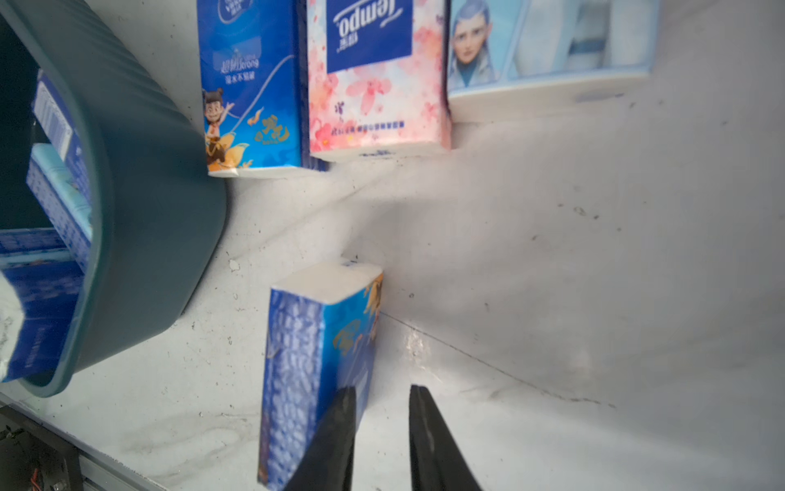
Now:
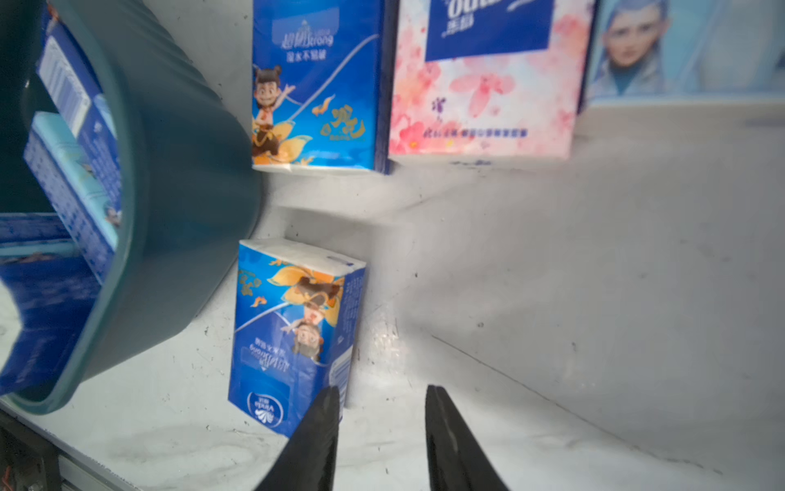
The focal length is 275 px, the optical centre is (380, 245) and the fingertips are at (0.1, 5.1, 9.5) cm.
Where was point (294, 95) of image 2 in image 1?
[233, 111]
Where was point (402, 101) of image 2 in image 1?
[315, 107]
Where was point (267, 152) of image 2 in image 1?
[217, 160]
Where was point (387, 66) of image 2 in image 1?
[304, 80]
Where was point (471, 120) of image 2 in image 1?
[363, 117]
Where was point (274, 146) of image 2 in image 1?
[222, 154]
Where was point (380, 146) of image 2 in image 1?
[306, 146]
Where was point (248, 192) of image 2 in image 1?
[213, 197]
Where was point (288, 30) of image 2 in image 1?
[224, 58]
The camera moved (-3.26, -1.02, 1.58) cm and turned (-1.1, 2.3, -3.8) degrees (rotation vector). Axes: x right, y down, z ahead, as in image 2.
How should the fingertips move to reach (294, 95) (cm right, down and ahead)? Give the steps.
Same point in image 1: (233, 111)
Lens distortion: small
Corrected for the turn = (233, 111) rotated by (1.1, -2.3, 3.8) degrees = (227, 91)
Parallax in x = 227 − 294 = -67 px
Pixels from centre = 227 − 380 = -153 px
Depth = (focal length × move right − pixels from centre × move ahead) / parallax = (275 × (-3.26) − (-153) × 1.58) / (-67) = (-896.5 − (-241.74)) / (-67) = -654.76 / (-67) = 9.8 cm
Right of the camera ≈ -3.1 cm
Down from the camera ≈ -4.9 cm
Offset = (right, down, depth) − fingertips = (-3.1, -4.9, 9.8) − (0.1, 5.1, 9.5) = (-3.2, -10.0, 0.3) cm
Between the fingers? no
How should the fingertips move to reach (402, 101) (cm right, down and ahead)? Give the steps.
Same point in image 1: (315, 107)
Lens distortion: small
Corrected for the turn = (315, 107) rotated by (1.1, -2.3, 3.8) degrees = (312, 94)
Parallax in x = 312 − 402 = -90 px
Pixels from centre = 312 − 380 = -68 px
Depth = (focal length × move right − pixels from centre × move ahead) / parallax = (275 × (-3.26) − (-68) × 1.58) / (-90) = (-896.5 − (-107.44)) / (-90) = -789.06 / (-90) = 8.8 cm
Right of the camera ≈ 0.7 cm
Down from the camera ≈ -4.3 cm
Offset = (right, down, depth) − fingertips = (0.7, -4.3, 8.8) − (0.1, 5.1, 9.5) = (0.6, -9.4, -0.7) cm
Between the fingers? no
